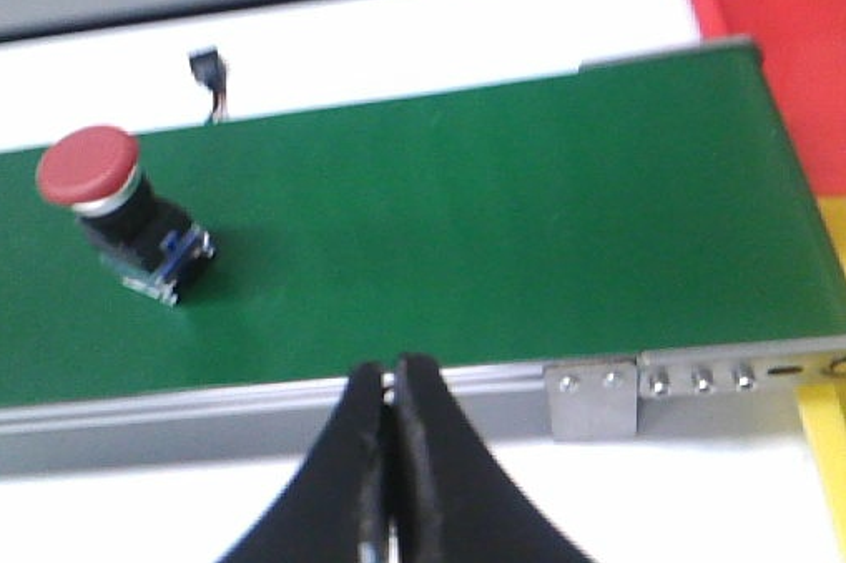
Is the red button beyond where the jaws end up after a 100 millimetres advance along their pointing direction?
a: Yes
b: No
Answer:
a
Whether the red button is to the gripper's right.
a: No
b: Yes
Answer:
a
